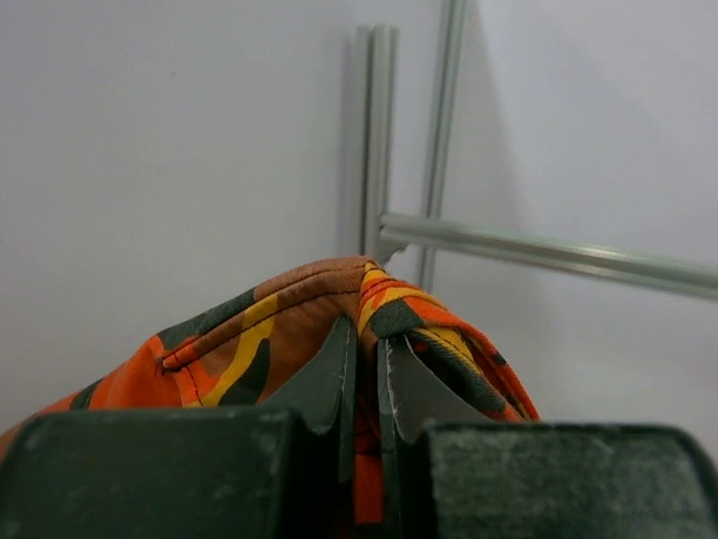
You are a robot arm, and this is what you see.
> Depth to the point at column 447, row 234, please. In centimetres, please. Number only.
54.5
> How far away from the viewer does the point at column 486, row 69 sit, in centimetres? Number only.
64.9
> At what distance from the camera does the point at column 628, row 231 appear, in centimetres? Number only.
64.0
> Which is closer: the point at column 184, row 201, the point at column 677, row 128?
point at column 184, row 201
